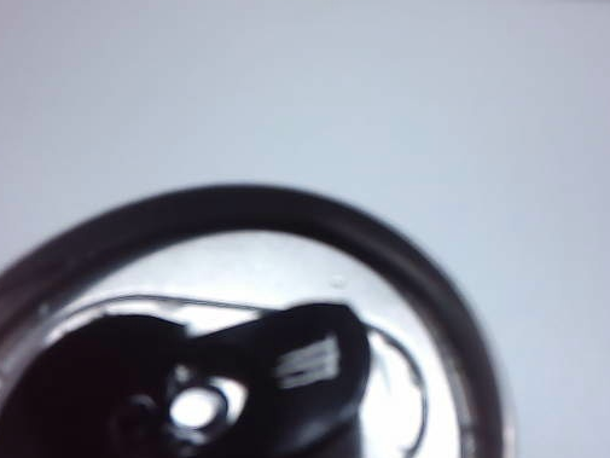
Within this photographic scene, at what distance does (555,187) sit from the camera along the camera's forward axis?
0.26 metres

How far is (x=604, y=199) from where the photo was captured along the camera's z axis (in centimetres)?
25.1

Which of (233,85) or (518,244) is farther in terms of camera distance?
(233,85)

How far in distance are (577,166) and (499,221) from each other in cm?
5.8

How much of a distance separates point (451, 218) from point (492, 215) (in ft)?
0.06

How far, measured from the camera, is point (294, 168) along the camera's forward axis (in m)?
0.30

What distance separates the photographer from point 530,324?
211 mm

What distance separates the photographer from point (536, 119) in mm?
299

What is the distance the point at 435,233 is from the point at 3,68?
344 millimetres

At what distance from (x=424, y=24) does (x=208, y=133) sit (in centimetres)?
17.8

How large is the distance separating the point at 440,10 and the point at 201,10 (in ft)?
0.61

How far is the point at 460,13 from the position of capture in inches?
15.50

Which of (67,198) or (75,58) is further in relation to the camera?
(75,58)

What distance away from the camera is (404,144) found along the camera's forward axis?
298 millimetres

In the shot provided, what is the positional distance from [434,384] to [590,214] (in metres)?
0.12

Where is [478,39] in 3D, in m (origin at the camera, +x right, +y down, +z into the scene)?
(0.118, -0.128, 0.366)

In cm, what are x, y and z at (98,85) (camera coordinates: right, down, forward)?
(-13.9, -9.7, 38.2)

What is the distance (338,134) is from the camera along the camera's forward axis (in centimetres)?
31.1

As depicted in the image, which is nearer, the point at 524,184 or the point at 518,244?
the point at 518,244

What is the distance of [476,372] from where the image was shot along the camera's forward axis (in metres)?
0.20

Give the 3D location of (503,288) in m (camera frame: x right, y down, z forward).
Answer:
(0.082, 0.025, 0.224)

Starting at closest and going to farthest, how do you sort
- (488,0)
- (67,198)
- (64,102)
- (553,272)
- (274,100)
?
1. (553,272)
2. (67,198)
3. (274,100)
4. (64,102)
5. (488,0)

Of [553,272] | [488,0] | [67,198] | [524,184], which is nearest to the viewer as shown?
[553,272]
